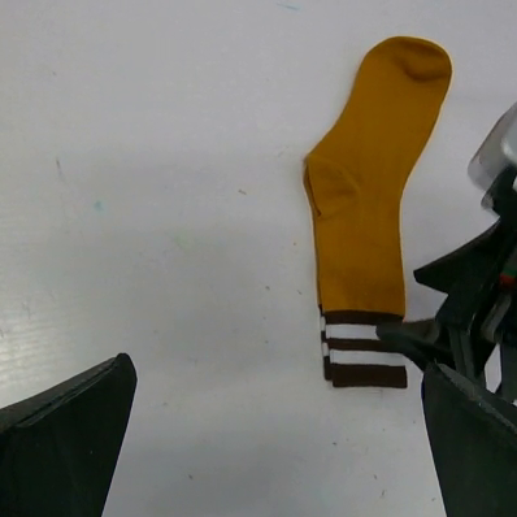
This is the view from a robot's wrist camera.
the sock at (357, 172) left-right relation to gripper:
Right
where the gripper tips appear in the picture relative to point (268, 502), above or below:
Above
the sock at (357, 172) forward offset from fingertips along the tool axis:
27.9 cm
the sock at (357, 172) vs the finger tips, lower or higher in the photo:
Higher
